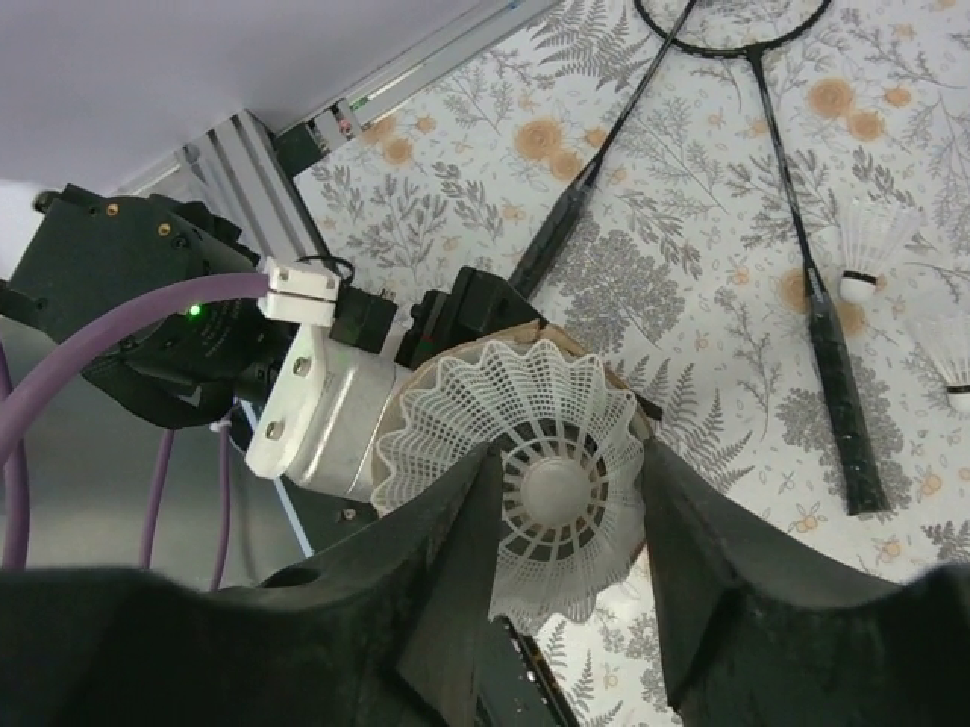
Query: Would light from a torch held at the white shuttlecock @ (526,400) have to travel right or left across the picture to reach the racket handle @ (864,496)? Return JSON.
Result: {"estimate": "right"}
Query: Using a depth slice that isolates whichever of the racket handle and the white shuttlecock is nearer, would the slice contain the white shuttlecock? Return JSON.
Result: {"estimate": "yes"}
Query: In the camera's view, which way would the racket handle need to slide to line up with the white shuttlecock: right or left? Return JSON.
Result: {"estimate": "left"}
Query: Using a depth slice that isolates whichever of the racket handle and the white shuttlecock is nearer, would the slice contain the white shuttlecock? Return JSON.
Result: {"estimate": "yes"}
